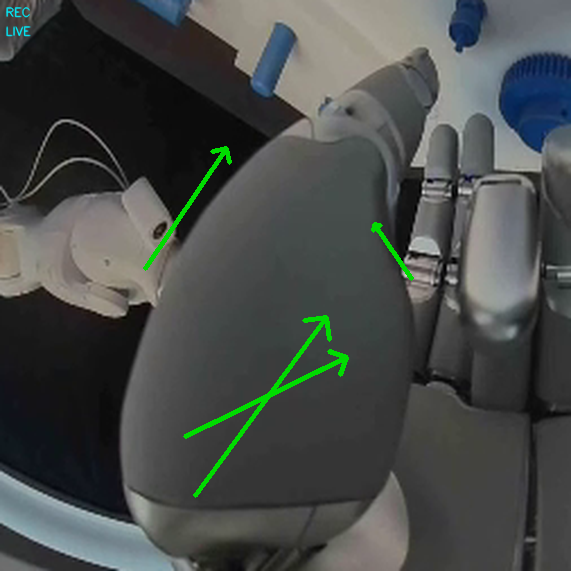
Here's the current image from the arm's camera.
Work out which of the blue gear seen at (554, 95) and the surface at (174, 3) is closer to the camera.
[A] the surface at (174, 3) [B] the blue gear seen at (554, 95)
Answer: [B] the blue gear seen at (554, 95)
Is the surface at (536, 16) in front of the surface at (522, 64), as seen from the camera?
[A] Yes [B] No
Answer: [A] Yes
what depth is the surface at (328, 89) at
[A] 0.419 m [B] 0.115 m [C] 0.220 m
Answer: [C] 0.220 m
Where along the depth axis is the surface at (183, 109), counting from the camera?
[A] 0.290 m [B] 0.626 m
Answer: [B] 0.626 m
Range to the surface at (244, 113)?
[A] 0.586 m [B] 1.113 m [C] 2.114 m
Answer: [A] 0.586 m
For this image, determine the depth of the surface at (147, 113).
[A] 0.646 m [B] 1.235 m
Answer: [A] 0.646 m
